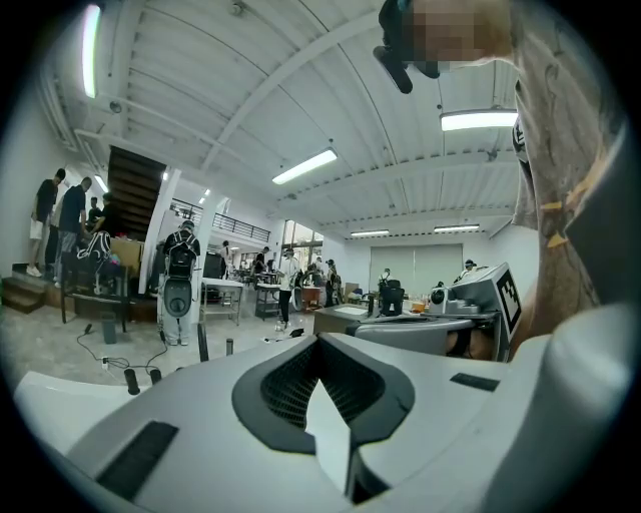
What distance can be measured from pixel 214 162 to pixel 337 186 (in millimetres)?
2373

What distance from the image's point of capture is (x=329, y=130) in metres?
1.623

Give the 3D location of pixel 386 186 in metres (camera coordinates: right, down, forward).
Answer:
(1.278, -1.334, 2.655)

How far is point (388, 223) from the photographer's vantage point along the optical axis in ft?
12.822

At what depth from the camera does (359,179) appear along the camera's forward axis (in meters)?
2.389

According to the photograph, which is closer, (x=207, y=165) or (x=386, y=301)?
(x=207, y=165)

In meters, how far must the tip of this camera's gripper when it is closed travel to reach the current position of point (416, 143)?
2.492

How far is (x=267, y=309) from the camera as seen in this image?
10.942 ft

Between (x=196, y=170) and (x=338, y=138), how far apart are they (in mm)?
2523

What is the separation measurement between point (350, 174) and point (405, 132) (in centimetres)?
116.6

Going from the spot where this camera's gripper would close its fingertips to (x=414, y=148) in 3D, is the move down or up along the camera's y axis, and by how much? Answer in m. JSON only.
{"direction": "up", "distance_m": 1.547}

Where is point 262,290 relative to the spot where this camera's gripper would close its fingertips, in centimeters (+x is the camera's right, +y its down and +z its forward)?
(-129.1, 72.5, 310.5)

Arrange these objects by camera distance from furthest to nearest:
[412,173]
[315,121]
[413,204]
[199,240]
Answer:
[413,204] → [199,240] → [412,173] → [315,121]

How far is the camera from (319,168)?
2.409 metres

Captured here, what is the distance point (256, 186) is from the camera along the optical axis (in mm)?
3088

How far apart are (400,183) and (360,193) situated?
860mm

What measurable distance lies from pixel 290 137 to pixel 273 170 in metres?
0.876

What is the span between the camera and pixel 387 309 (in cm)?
323.1

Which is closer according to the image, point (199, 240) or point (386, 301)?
point (199, 240)

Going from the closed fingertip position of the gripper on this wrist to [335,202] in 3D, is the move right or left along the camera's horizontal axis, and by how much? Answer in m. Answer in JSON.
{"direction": "right", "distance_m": 0.352}

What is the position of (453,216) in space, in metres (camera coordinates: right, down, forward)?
(3.214, -0.932, 2.903)

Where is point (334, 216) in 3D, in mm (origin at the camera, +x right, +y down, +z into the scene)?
(407, -1141, 4381)

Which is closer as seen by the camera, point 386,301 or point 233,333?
point 233,333

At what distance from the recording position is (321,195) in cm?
292.3

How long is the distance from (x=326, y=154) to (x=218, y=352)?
9.341 ft

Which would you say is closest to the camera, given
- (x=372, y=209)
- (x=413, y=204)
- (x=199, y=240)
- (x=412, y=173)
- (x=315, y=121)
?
(x=315, y=121)

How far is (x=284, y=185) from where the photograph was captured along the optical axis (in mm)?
3020
